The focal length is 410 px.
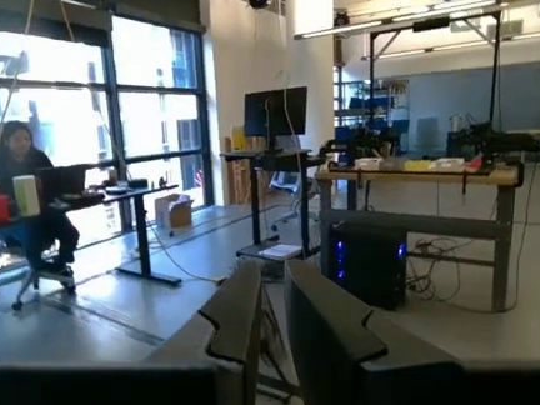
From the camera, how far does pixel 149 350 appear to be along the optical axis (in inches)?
86.97

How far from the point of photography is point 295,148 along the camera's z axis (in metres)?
3.278

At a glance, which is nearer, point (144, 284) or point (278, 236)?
point (144, 284)

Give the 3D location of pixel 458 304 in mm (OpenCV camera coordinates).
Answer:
(1211, 661, 2705)

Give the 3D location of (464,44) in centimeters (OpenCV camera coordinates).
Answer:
(209.8, -171.9, 454.3)

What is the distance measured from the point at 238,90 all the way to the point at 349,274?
3.322m

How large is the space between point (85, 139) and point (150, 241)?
4.074 ft

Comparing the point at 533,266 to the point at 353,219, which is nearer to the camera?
the point at 353,219

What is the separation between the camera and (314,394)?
0.079 metres

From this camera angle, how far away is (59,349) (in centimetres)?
224.2

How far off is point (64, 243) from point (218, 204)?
116.62 inches

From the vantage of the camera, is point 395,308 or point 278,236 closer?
point 395,308

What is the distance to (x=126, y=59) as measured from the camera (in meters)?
4.385

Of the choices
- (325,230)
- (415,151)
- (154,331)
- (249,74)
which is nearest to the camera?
(154,331)

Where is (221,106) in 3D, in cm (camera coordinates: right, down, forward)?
(-62.7, -122.5, 515.5)

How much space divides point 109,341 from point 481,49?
15.106 ft

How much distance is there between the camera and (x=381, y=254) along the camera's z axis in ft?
8.684

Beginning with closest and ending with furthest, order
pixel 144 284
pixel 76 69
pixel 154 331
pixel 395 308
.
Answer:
1. pixel 154 331
2. pixel 395 308
3. pixel 144 284
4. pixel 76 69

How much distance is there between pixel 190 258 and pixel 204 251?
22.3 cm

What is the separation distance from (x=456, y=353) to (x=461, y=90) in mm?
3368

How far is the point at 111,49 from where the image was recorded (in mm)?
4176

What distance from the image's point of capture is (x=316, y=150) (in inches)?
157.42

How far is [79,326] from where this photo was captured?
2.500m
